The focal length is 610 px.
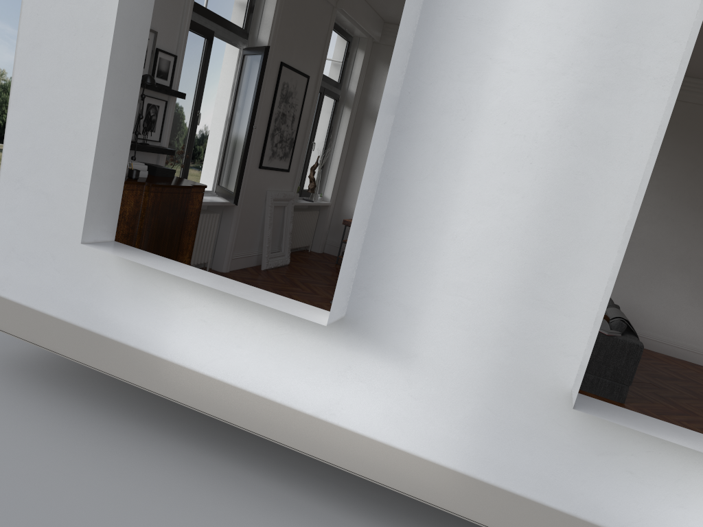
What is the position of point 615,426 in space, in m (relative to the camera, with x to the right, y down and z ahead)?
(1.34, 0.76, 3.10)

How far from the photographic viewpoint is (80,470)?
363cm

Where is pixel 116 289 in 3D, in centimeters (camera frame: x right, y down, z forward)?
(-154, 9, 399)

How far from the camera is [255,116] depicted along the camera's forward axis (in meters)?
6.63

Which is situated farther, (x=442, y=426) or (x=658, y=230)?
(x=658, y=230)

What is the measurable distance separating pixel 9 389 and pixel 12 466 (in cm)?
102

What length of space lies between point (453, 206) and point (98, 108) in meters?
2.35

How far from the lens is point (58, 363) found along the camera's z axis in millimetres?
4947

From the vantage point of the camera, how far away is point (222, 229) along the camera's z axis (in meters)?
7.49

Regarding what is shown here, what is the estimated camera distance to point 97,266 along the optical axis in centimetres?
402

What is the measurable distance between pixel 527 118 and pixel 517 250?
2.20 feet

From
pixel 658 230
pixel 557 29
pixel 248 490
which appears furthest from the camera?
pixel 658 230

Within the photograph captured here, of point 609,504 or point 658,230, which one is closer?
point 609,504

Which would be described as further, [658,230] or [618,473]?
[658,230]

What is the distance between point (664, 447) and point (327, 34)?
7.10 m

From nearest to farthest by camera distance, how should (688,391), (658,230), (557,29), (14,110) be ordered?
(557,29)
(14,110)
(688,391)
(658,230)

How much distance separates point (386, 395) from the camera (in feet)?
11.4

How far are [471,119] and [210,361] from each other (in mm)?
2131

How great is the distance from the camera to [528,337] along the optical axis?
3.19 m

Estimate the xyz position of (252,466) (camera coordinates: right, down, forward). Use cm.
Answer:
(-67, 129, 414)

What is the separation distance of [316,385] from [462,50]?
2.03m

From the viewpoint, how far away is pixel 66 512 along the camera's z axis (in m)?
3.25

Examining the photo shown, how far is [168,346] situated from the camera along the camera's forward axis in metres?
3.91
